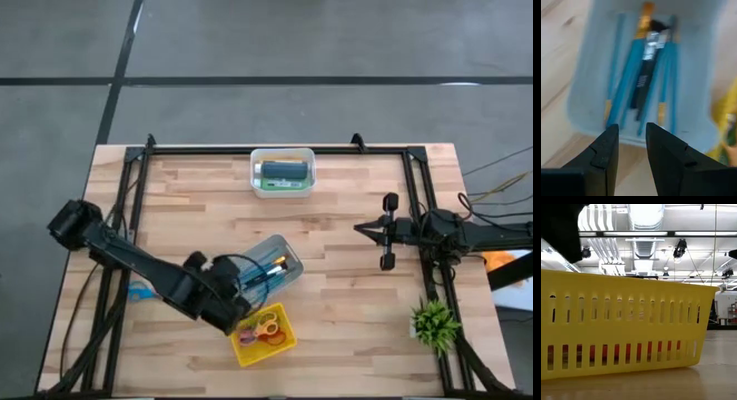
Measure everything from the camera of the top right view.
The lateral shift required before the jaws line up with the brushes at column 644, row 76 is 0.027 m right.
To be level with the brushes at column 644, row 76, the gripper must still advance 0.131 m.
